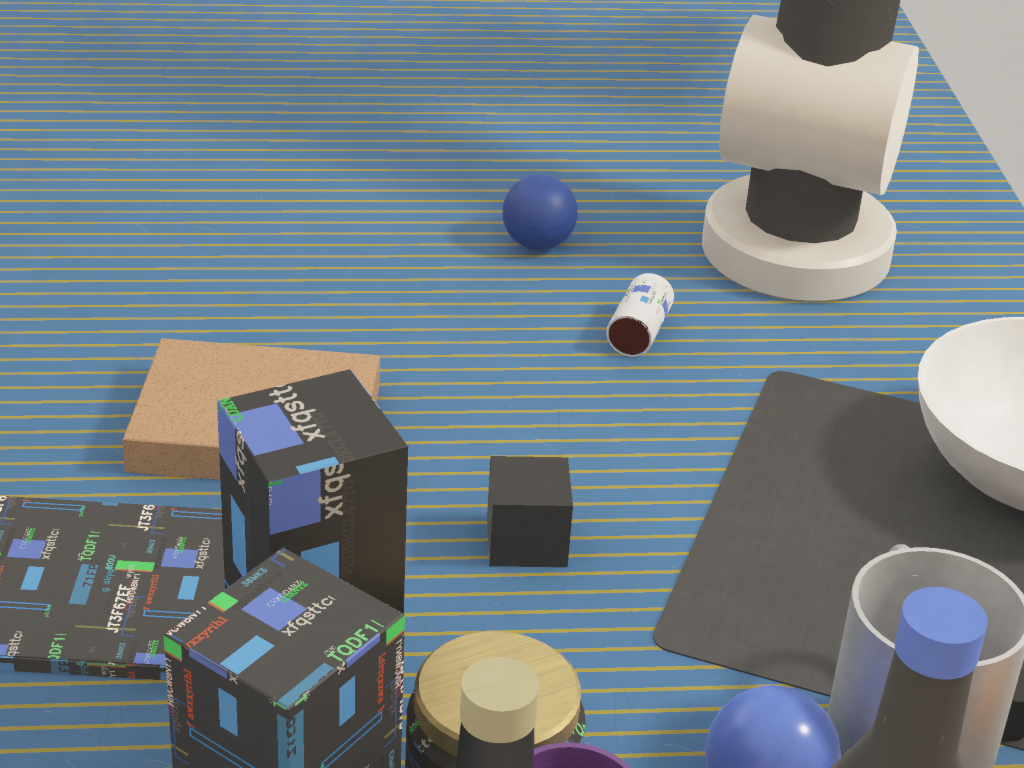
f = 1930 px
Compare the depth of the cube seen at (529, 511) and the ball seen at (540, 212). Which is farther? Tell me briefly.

It's the ball.

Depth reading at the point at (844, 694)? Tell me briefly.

Around 1.00 meters.

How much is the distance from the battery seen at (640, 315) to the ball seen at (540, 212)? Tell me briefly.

~0.14 meters

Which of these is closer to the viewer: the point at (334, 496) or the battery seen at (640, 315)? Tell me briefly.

It looks like the point at (334, 496) is nearer.

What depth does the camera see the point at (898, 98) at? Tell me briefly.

Maybe 1.34 meters.

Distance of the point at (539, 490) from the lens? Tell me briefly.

Maybe 1.14 meters.

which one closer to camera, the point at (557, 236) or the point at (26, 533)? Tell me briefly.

That would be the point at (26, 533).

